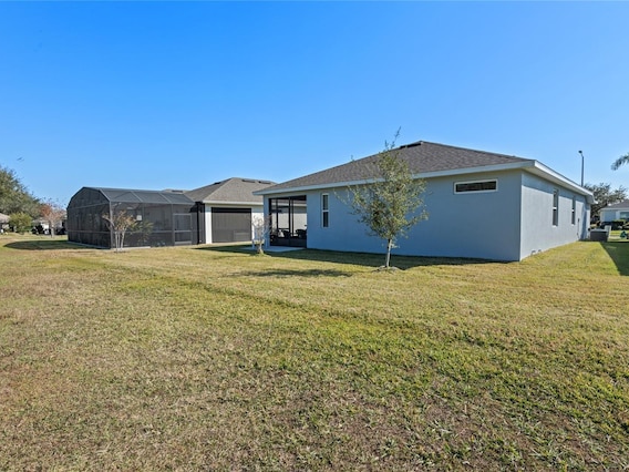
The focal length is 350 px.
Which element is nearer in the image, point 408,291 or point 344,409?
point 344,409

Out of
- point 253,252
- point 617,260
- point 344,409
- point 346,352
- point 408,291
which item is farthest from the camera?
point 253,252

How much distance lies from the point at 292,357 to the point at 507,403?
1951 millimetres

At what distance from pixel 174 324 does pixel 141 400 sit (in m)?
2.10

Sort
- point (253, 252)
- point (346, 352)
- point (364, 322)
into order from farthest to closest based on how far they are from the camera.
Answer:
point (253, 252) > point (364, 322) > point (346, 352)

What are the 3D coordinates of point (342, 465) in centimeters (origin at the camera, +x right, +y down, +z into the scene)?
(17, 137, 208)

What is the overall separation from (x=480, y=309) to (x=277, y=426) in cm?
375

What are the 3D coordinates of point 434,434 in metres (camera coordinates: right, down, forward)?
(0.81, 1.35, 2.36)

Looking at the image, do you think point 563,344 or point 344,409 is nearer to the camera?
point 344,409

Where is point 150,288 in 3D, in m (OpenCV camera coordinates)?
(-3.51, 1.12, 7.32)

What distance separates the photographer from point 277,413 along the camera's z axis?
264cm

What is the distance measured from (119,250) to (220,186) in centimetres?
894

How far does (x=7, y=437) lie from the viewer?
241cm

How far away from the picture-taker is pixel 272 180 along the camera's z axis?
30902 mm

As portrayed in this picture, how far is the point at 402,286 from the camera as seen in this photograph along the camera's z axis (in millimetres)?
6926

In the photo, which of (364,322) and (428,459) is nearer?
(428,459)

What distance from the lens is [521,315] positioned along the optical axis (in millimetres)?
4806

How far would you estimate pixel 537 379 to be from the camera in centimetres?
306

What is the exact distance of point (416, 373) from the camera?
10.6ft

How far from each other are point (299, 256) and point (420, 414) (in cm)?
1069

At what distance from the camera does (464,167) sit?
35.3ft

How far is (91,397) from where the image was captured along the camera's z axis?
294 centimetres

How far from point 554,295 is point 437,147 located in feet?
30.6
